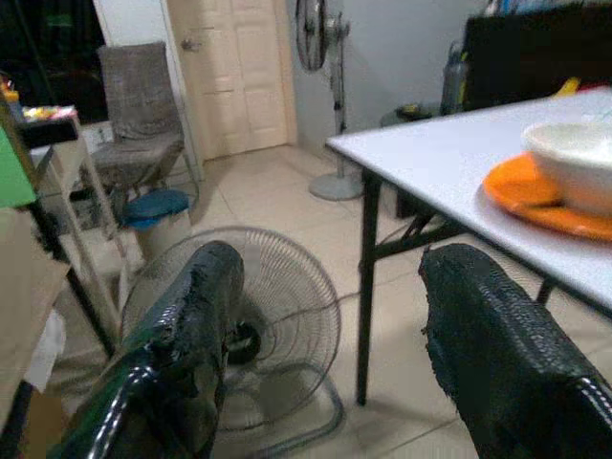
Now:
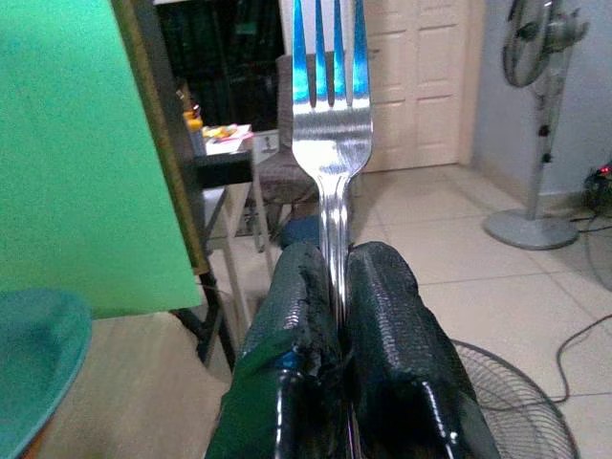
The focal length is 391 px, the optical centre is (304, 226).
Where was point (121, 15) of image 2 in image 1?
out of view
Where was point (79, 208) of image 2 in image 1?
out of view
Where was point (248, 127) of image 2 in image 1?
[71, 108]
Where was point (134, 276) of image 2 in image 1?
out of view
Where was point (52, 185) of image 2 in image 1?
out of view
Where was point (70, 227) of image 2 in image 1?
out of view
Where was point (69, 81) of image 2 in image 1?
out of view
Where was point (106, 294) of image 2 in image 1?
out of view
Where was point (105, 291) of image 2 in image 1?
out of view
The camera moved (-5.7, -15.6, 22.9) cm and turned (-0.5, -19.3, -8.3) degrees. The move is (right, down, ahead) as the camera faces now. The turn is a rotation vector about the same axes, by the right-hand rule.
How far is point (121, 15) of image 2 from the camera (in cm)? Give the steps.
Match in image 1: out of view, so can't triangulate
Depth by eye ≈ 31.0 cm
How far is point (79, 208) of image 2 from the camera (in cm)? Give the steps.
Match in image 1: out of view, so can't triangulate
Depth by eye ≈ 35.4 cm
